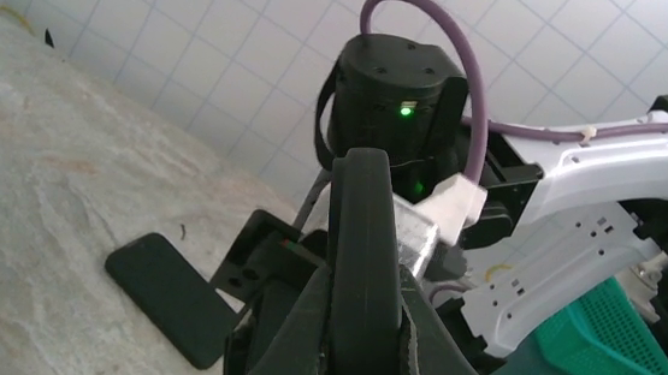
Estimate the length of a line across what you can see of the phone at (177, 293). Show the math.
True span: about 6.9 cm
Edges: (151, 319), (199, 274)
Span in the image = sqrt((199 - 151)^2 + (319 - 274)^2) = 66 px
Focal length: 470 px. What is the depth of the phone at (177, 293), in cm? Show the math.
Depth = focal length * true span / span in the image = 470 * 6.9 / 66 = 49.1 cm
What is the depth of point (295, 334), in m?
0.07
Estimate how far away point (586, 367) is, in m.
0.80
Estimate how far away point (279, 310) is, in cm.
19.3
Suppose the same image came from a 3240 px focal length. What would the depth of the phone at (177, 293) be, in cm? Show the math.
Depth = focal length * true span / span in the image = 3240 * 6.9 / 66 = 338.7 cm
